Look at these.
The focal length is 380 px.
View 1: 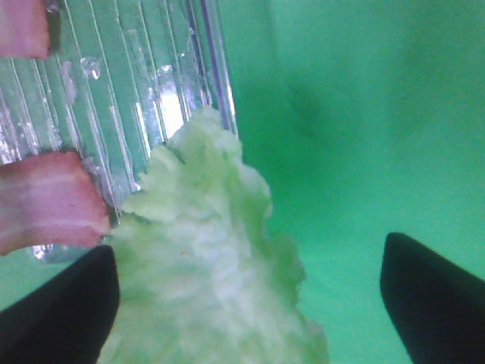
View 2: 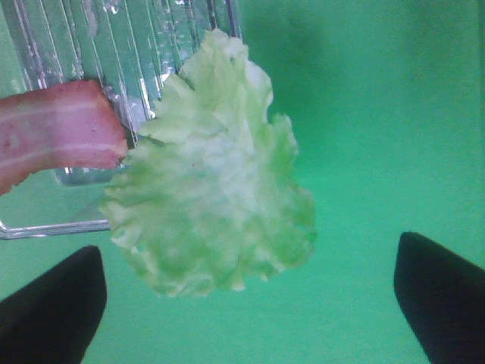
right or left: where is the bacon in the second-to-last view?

Left.

